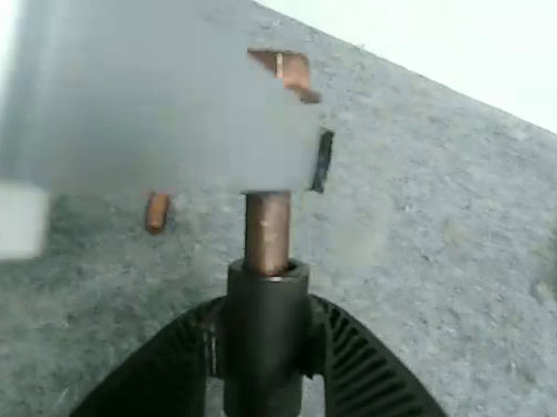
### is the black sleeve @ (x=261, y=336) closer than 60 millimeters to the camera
no

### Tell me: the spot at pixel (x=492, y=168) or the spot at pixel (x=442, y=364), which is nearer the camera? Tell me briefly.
The spot at pixel (x=442, y=364), by the look of it.

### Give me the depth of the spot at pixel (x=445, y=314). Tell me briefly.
The depth is 252 millimeters.

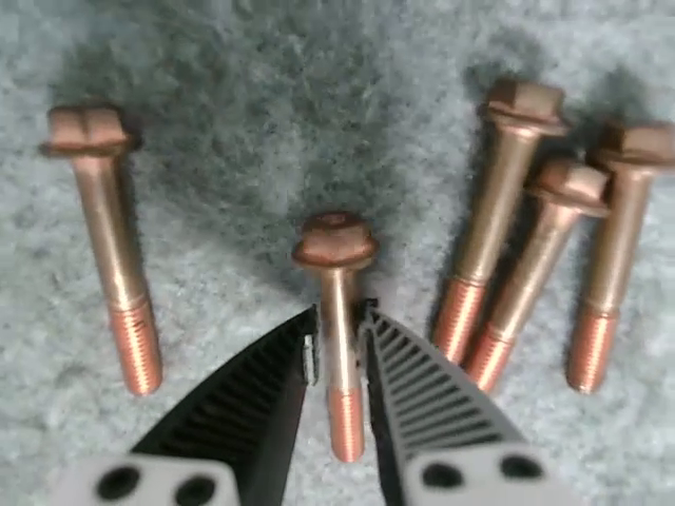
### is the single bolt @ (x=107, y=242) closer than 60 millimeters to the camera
no

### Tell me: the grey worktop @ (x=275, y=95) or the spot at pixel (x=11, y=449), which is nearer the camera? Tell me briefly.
The grey worktop @ (x=275, y=95), by the look of it.

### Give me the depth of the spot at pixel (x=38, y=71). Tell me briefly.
The depth is 124 millimeters.

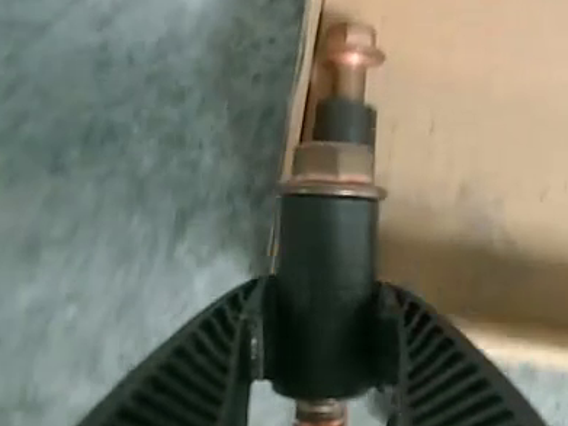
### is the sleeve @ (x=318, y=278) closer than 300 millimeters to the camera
yes

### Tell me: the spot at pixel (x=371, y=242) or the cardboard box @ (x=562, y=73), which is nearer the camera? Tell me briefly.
The spot at pixel (x=371, y=242), by the look of it.

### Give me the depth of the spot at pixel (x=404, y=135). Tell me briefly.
The depth is 216 millimeters.

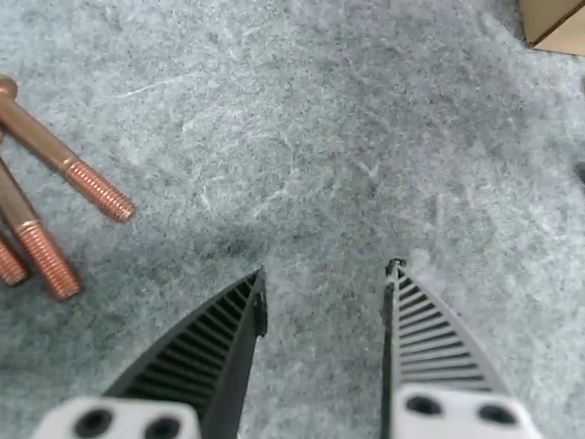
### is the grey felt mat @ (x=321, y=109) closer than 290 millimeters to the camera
yes

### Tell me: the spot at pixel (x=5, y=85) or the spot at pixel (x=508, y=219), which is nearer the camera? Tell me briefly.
The spot at pixel (x=5, y=85), by the look of it.

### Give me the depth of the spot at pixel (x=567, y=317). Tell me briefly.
The depth is 197 millimeters.

